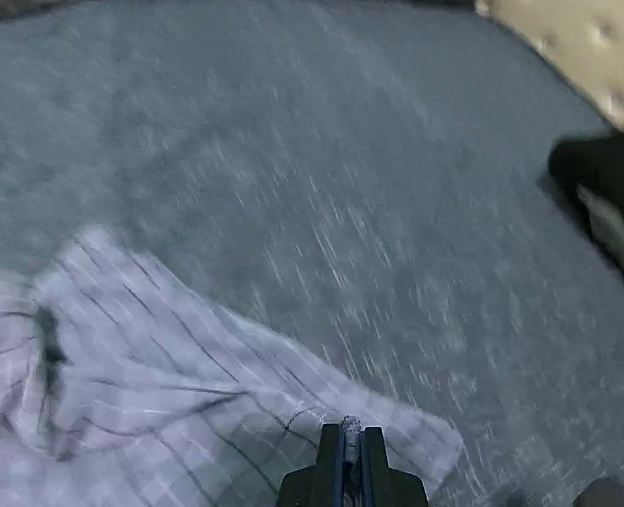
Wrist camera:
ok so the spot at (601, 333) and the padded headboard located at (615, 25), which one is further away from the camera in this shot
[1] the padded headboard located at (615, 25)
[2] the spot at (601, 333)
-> 1
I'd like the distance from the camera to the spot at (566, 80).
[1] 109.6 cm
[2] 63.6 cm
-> 2
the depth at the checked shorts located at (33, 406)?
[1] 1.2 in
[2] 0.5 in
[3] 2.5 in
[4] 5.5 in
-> 4
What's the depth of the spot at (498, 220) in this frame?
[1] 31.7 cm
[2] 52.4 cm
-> 1
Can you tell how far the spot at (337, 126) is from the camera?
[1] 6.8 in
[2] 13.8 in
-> 2
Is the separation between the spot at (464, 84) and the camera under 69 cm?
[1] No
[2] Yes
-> 2
